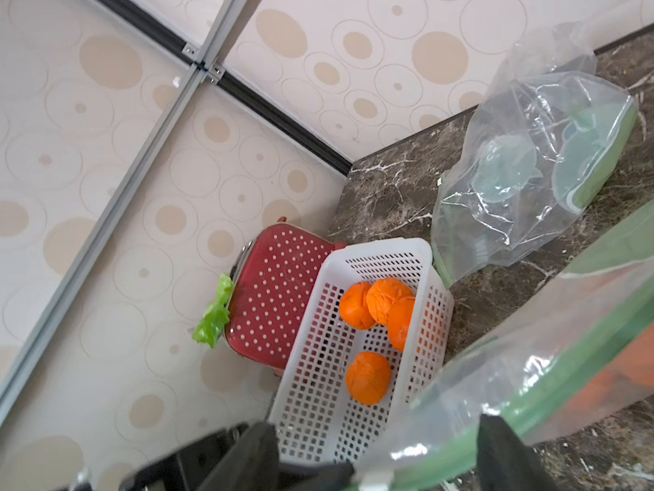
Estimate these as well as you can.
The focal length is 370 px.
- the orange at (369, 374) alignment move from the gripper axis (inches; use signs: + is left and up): [0.6, -12.2]
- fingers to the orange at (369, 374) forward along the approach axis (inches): 12.2
